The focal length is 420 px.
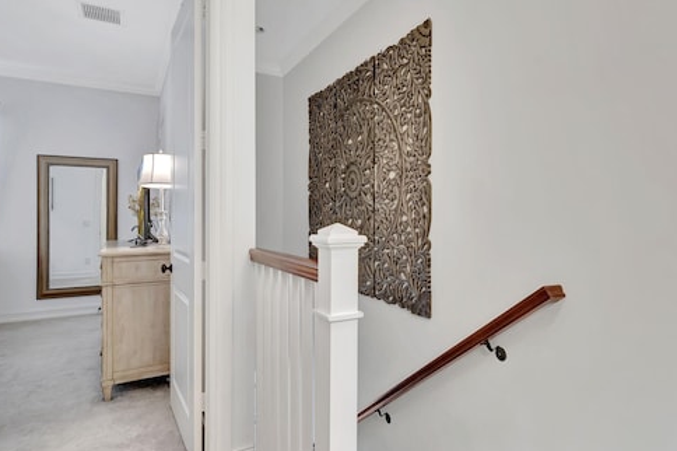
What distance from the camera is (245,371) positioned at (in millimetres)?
1847

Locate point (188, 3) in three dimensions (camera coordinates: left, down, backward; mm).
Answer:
(769, -1142, -2214)

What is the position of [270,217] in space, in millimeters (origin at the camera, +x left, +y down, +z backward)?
(660, -74, -4167)

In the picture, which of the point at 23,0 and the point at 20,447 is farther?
the point at 23,0

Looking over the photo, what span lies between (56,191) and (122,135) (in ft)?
3.20

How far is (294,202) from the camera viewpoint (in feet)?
13.0

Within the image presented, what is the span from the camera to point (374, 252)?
105 inches

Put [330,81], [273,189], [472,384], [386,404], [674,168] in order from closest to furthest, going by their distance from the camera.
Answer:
[674,168], [472,384], [386,404], [330,81], [273,189]

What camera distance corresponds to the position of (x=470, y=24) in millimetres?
1959

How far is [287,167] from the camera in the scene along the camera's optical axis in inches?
162

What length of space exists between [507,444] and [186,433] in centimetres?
150

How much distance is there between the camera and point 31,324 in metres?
4.79

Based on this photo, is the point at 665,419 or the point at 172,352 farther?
the point at 172,352

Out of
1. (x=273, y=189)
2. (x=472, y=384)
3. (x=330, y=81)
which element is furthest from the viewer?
(x=273, y=189)

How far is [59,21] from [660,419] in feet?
15.7

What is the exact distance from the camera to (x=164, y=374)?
9.44 feet

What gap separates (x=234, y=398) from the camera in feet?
6.00

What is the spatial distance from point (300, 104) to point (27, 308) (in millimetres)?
3954

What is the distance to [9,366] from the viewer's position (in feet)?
11.2

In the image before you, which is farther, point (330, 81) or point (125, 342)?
point (330, 81)

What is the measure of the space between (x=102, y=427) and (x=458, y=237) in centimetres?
219

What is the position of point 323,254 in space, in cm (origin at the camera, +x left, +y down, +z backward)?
(4, 8, -116)

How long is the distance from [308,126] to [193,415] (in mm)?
2536
